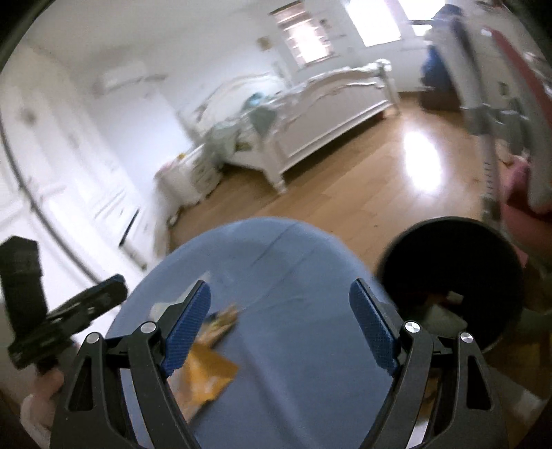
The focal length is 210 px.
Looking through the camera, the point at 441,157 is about 1.11 m away.
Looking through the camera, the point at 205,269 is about 0.35 m away.
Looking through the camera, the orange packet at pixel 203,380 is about 0.18 m away.
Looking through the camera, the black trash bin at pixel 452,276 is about 0.36 m away.
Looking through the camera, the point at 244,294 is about 0.27 m away.
